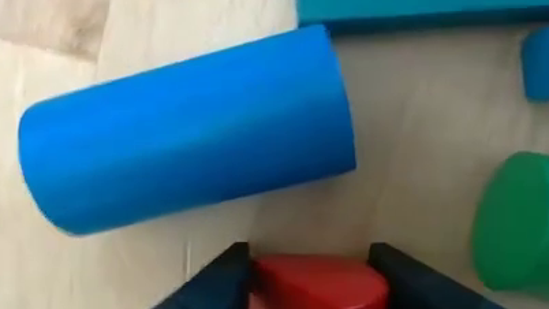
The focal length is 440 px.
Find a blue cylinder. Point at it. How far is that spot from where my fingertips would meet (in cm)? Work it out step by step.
Where the fingertips would meet: at (309, 270), depth: about 11.0 cm
Blue cylinder: at (220, 127), depth: about 7.8 cm
Ahead = object depth - fingertip depth = 7.8 - 11.0 = -3.2 cm
Right of the fingertips: about -1.9 cm
Down from the fingertips: about -3.1 cm
Straight-line distance = sqrt(ahead^2 + right^2 + down^2) = sqrt((-3.2)^2 + (-1.9)^2 + (-3.1)^2) = 4.8 cm
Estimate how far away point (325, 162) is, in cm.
8.1
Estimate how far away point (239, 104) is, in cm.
7.8
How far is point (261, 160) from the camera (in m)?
0.080
